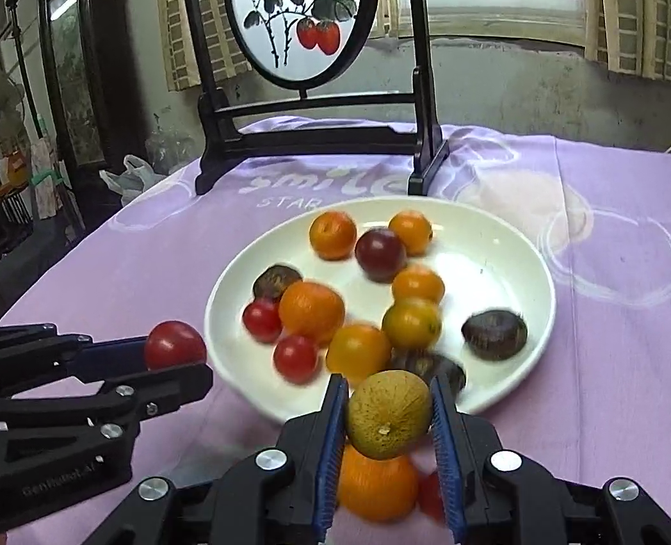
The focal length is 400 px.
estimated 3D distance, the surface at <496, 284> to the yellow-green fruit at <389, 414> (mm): 225
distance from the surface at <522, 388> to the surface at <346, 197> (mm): 297
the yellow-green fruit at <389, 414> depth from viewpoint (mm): 100
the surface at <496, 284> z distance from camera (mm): 293
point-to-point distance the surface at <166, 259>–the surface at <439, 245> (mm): 301
